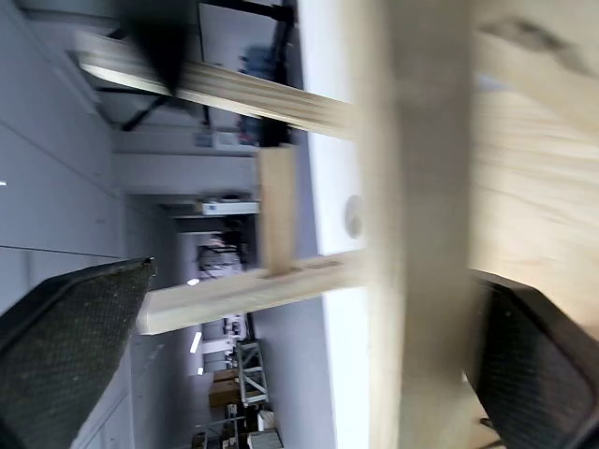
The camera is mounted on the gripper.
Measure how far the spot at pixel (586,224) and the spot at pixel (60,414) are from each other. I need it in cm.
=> The Euclidean distance from the spot at pixel (586,224) to the spot at pixel (60,414) measures 21.0 cm.
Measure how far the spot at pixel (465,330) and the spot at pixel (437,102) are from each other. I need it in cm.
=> The Euclidean distance from the spot at pixel (465,330) to the spot at pixel (437,102) measures 4.8 cm.
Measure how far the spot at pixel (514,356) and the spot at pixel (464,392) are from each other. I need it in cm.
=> The Euclidean distance from the spot at pixel (514,356) to the spot at pixel (464,392) measures 1.6 cm.
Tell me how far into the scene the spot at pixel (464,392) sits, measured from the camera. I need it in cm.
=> The spot at pixel (464,392) is at a depth of 7.0 cm.
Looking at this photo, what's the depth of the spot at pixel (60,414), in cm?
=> The z-distance from the camera to the spot at pixel (60,414) is 5.5 cm.
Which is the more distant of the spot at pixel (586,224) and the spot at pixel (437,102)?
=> When the spot at pixel (586,224) and the spot at pixel (437,102) are compared by camera distance, the farther is the spot at pixel (586,224).
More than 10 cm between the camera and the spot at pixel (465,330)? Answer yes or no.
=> No.
